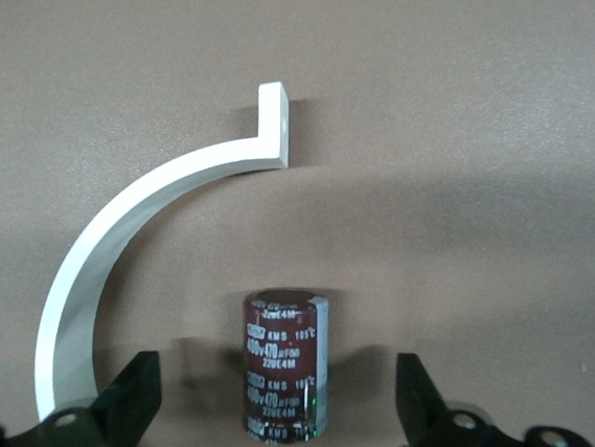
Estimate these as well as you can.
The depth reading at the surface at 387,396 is 15.9 cm.
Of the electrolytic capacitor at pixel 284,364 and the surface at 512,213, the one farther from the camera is the surface at 512,213.
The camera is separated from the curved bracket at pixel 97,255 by 14.1 cm.
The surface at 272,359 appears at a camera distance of 13.1 cm.
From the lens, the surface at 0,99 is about 15.8 cm away.
